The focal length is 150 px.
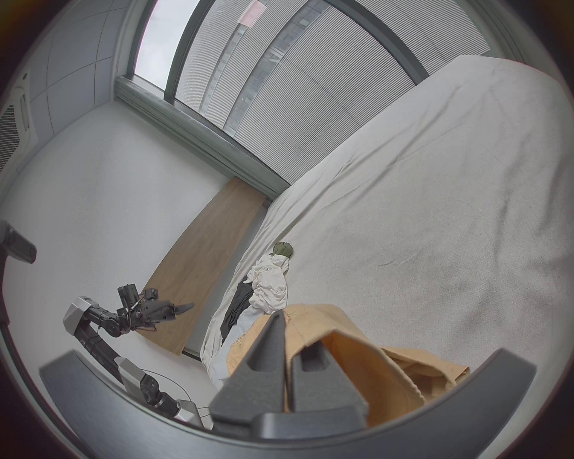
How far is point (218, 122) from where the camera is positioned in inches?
48.74

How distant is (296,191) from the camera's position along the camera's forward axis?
1.108 meters

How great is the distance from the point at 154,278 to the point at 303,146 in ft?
4.856

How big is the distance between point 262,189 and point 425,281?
1.482 meters

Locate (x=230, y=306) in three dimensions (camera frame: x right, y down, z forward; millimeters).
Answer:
(-256, 354, 650)

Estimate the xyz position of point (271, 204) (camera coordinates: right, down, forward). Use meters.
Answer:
(-0.145, -0.252, 1.536)

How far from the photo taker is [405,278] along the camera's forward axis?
21.1 centimetres

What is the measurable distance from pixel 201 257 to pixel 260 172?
0.882 metres

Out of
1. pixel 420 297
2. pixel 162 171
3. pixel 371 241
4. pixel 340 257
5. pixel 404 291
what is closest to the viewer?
pixel 420 297

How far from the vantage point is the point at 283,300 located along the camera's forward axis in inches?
17.47

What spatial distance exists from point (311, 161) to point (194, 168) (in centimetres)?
112.0

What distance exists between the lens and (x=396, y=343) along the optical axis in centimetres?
16.1

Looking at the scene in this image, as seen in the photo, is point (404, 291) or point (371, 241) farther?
point (371, 241)

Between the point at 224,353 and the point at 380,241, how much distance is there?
2.069 feet

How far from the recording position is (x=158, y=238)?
3.029 ft

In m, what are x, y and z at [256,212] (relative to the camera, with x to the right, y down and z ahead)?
(-0.276, -0.169, 1.435)

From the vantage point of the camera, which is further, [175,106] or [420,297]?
[175,106]

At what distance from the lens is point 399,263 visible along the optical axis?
235mm

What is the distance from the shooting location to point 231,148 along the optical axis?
123.9cm

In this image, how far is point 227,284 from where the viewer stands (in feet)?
3.491

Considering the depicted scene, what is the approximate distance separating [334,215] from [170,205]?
4.060ft

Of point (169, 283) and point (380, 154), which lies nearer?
point (380, 154)

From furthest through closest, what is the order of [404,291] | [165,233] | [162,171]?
[162,171]
[165,233]
[404,291]
